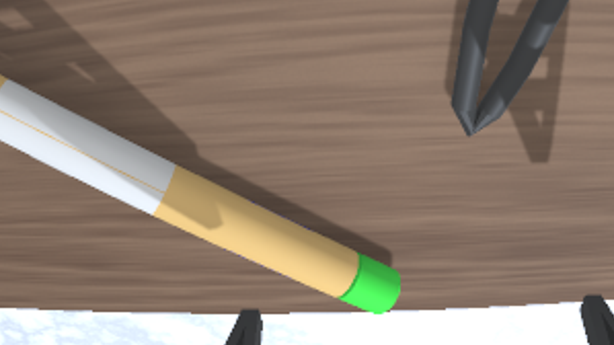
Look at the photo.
**Question:** What distance is the surface at (358,343) from the camera at? Tell me briefly.
**Answer:** 194 mm, roughly.

**Question:** depth check: the surface at (333,216) vs the surface at (261,5), which is farther
Answer in a sentence.
**Answer:** The surface at (333,216) is farther.

**Question:** Tell me the depth offset from the surface at (81,161) to the surface at (206,333). Tell me briefly.
**Answer:** Roughly 69 mm.

**Question:** I need the actual distance from the marker at (146,179) to the surface at (317,120), not the on-screen one. Tell me briefly.
**Answer:** Somewhere around 39 mm.

**Question:** How far does the camera sit from the marker at (146,179)? Answer in a sentence.
**Answer:** The camera is 133 mm from the marker at (146,179).

**Question:** quick q: the surface at (335,29) under 200 mm from the cam?
**Answer:** Yes

**Question:** I need to know: is the surface at (317,120) over 92 mm from the camera?
**Answer:** Yes

**Question:** Compute the norm of the vector from the surface at (333,216) to the surface at (261,5). Tell me briefly.
**Answer:** Around 58 mm, point to point.

